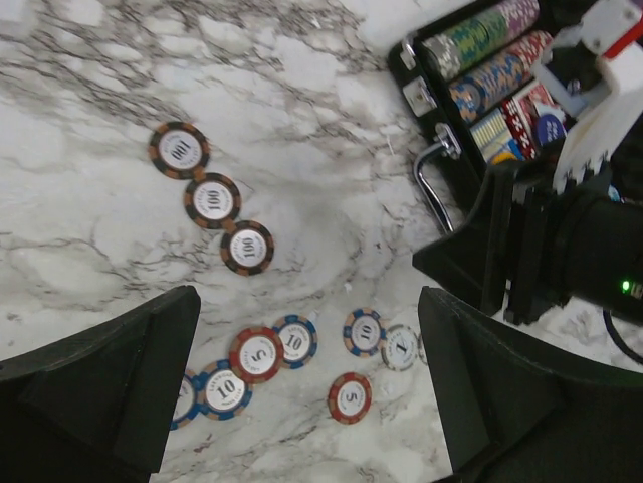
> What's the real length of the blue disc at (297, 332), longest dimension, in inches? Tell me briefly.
Along its longest axis, the blue disc at (297, 332) measures 1.6 inches.
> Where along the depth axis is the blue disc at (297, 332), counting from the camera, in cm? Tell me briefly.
The blue disc at (297, 332) is at a depth of 29.7 centimeters.
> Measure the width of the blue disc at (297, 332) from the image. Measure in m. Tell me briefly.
Measured across, the blue disc at (297, 332) comes to 0.027 meters.
